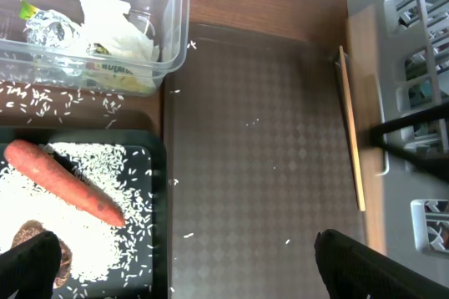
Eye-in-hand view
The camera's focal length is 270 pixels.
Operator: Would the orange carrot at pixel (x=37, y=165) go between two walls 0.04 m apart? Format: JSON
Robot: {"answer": true}
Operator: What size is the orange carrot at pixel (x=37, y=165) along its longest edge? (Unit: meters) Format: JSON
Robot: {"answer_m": 0.134}
